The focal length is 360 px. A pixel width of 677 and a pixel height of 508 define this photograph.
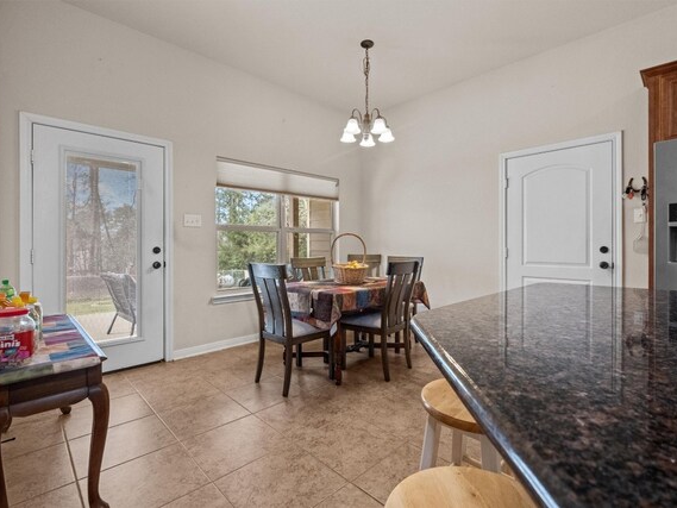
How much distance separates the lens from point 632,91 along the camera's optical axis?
2899 millimetres

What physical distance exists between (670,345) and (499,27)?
10.8 feet

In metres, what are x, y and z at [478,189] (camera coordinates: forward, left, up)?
(3.90, -1.55, 0.71)

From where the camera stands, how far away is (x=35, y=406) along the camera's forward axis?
4.31ft

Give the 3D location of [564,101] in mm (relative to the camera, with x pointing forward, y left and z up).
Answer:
(3286, -2115, 1421)

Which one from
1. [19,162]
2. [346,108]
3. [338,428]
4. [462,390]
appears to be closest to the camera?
[462,390]

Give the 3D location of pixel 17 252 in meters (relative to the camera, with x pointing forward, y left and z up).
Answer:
(2.61, 2.29, 0.01)

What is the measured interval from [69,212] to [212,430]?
2.05 meters

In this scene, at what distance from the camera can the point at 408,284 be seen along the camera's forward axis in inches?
115

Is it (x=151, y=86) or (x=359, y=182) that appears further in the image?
(x=359, y=182)

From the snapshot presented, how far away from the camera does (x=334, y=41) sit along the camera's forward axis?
10.7ft

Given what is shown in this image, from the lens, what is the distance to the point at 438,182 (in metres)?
4.26

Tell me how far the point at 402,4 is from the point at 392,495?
10.5 feet

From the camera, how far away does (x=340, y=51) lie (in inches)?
135

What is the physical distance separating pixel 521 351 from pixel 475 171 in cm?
368

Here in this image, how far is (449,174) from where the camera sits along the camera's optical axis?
13.6 feet

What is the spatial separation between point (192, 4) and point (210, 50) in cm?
67

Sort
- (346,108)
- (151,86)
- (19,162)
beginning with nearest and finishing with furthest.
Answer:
(19,162), (151,86), (346,108)

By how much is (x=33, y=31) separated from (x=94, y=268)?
1774 mm

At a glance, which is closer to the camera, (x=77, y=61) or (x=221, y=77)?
(x=77, y=61)

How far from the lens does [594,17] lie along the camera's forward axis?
2.87m

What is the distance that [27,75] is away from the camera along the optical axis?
264 centimetres

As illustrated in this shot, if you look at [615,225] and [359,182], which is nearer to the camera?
[615,225]
